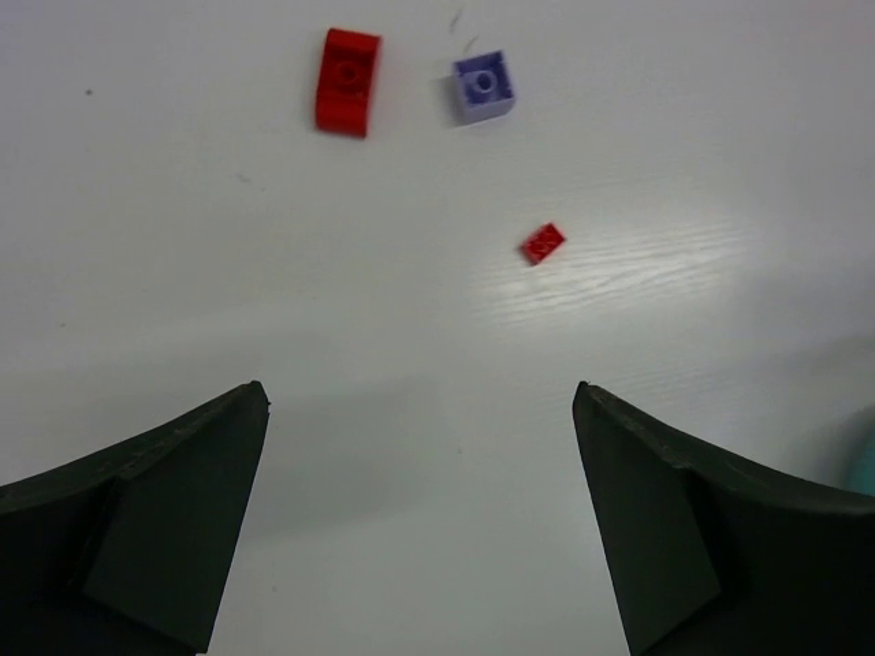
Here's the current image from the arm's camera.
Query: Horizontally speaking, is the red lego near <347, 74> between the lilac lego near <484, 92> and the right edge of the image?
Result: No
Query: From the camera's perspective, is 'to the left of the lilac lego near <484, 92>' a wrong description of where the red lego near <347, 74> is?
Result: No
